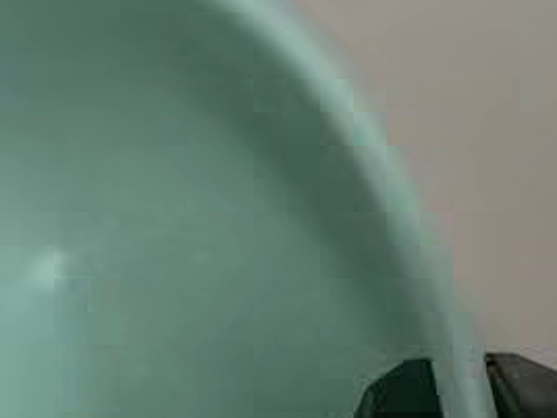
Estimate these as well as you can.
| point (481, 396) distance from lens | 0.07 m. |
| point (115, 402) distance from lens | 0.13 m. |
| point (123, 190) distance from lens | 0.12 m. |
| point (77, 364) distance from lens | 0.13 m. |
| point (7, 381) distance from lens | 0.14 m. |
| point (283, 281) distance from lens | 0.11 m. |
